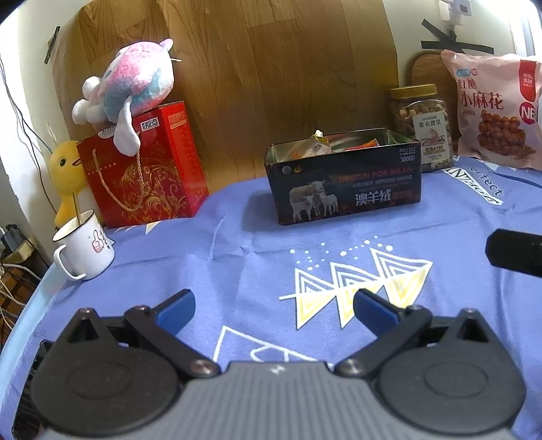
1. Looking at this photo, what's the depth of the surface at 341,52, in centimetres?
about 35.2 cm
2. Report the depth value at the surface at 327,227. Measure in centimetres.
about 29.3 cm
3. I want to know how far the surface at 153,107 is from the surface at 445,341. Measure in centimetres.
about 44.6 cm
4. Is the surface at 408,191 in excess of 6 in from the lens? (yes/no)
yes
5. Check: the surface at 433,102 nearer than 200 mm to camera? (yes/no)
no
